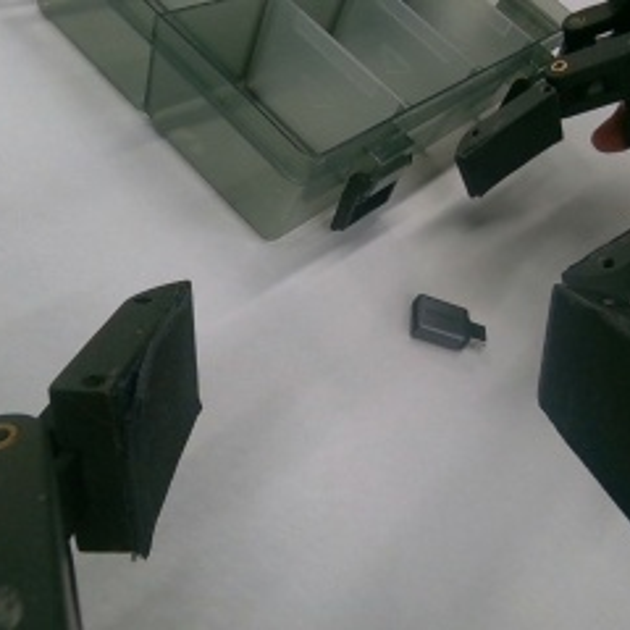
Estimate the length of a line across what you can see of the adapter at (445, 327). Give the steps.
Actual span ≈ 1.5 cm
Edges: (440, 344), (454, 304)
Span in pixels = √((454 - 440)² + (344 - 304)²) = 42 px
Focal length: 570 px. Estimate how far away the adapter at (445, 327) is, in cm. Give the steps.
Depth = focal length · actual span / span in pixels = 570 · 1.5 / 42 = 20.4 cm
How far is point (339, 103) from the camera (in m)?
0.197
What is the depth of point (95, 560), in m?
0.127
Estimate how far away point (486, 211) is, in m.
0.238
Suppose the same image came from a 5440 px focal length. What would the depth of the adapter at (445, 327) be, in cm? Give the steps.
Depth = focal length · actual span / span in pixels = 5440 · 1.5 / 42 = 194.3 cm
